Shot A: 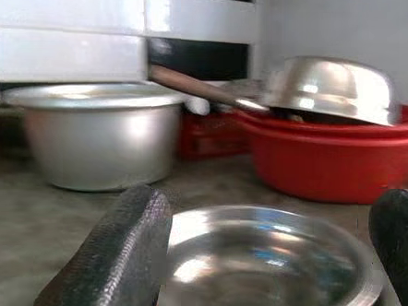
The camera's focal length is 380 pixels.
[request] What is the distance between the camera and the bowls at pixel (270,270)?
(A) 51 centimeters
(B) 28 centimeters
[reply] (B) 28 centimeters
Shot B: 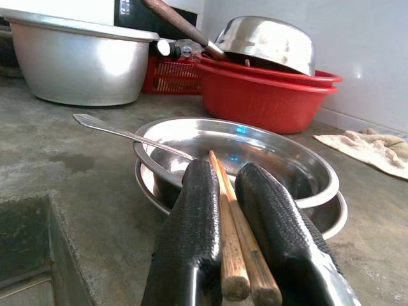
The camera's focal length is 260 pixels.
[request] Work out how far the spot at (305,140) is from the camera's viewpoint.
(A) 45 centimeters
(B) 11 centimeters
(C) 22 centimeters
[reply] (A) 45 centimeters
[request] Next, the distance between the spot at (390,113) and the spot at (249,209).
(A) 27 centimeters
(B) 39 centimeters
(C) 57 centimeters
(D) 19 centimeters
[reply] (C) 57 centimeters
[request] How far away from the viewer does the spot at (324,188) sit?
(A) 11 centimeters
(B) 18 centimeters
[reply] (B) 18 centimeters
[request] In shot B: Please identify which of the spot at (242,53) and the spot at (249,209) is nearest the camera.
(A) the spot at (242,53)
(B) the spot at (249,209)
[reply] (B) the spot at (249,209)
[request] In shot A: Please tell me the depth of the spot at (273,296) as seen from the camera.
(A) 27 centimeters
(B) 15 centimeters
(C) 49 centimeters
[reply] (A) 27 centimeters
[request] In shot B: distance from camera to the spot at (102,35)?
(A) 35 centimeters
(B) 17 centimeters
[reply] (A) 35 centimeters
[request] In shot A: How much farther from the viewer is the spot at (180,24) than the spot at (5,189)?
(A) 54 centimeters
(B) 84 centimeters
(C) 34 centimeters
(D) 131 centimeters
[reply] (C) 34 centimeters
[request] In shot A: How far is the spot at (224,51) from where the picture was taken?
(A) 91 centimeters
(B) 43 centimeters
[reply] (A) 91 centimeters
